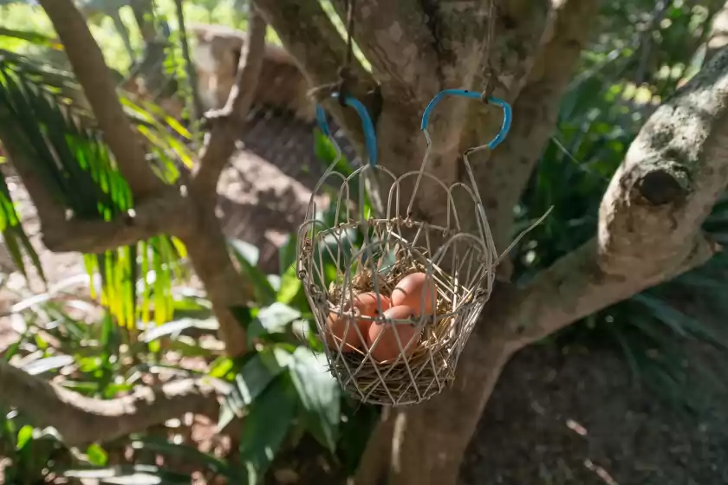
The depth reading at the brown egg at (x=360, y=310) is 63 cm.
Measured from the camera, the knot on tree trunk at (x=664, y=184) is 61 cm away.
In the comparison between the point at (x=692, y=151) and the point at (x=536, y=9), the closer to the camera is the point at (x=692, y=151).
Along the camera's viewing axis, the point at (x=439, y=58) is 64 cm out.
